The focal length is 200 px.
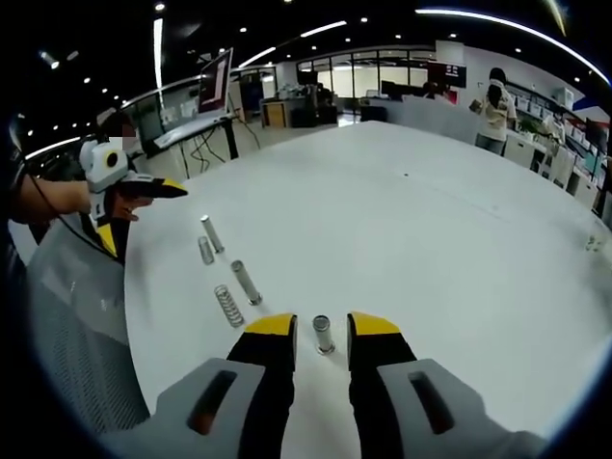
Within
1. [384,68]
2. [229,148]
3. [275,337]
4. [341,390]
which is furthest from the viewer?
[384,68]

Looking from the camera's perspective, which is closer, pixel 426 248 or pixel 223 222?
pixel 426 248

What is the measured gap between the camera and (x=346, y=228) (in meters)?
0.294

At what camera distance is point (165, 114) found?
3.662 m

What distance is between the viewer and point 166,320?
0.191 meters

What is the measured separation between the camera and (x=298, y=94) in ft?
14.281

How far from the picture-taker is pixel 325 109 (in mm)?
4572

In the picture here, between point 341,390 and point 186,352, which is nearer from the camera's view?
point 341,390

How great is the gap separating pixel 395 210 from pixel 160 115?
5826mm

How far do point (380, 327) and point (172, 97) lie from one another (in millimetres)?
6005

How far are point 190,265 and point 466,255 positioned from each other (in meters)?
0.394

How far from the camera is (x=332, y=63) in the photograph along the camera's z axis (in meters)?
4.409

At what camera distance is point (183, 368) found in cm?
14.4

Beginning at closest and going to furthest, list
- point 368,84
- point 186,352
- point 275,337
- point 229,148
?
1. point 275,337
2. point 186,352
3. point 229,148
4. point 368,84

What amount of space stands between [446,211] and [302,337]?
1.016ft

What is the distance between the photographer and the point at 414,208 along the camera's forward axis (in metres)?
0.313

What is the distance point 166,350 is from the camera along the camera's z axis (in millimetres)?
158

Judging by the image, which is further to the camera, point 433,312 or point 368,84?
point 368,84

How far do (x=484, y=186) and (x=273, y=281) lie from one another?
524 millimetres

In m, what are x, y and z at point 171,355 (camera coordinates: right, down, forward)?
(-0.149, 0.137, 0.155)

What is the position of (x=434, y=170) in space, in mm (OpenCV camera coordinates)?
(328, -153, 436)

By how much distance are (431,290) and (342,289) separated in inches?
3.98

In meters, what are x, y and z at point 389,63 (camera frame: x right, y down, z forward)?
(2.068, -4.223, 3.568)
